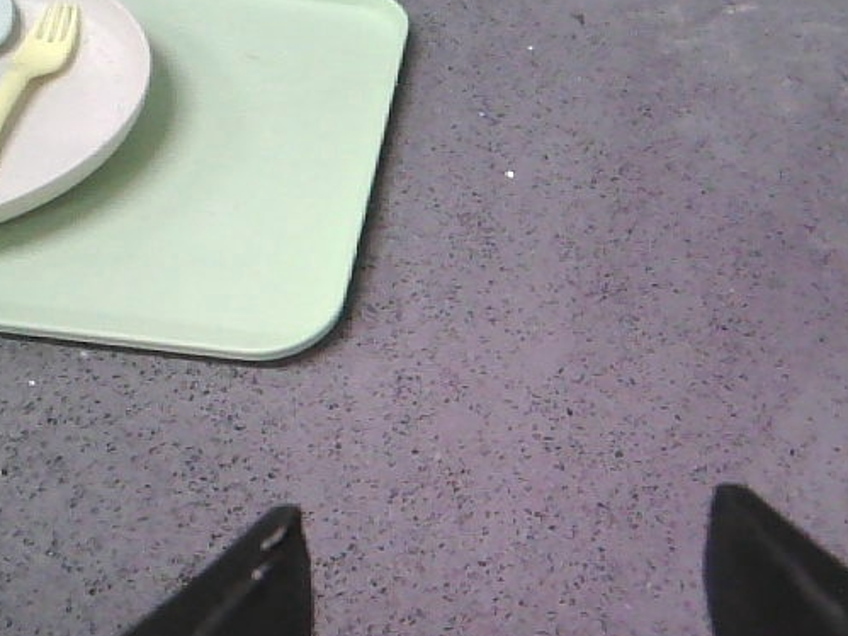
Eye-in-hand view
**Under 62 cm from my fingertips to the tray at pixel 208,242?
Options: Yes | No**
Yes

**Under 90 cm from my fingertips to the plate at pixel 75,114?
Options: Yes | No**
Yes

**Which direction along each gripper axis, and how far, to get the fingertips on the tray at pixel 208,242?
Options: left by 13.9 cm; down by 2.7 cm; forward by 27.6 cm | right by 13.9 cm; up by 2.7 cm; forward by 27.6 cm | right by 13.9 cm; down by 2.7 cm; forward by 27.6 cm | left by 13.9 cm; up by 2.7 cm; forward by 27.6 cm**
left by 13.9 cm; down by 2.7 cm; forward by 27.6 cm

